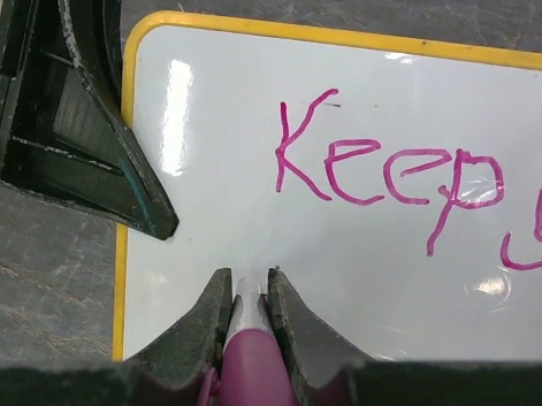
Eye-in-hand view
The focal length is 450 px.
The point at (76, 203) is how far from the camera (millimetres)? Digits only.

208

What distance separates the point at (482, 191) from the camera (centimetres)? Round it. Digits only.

18

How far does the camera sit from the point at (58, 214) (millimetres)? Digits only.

332

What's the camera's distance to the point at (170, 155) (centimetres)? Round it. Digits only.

21

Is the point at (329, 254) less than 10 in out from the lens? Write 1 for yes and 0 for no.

1

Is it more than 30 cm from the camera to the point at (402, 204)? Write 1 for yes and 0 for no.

0

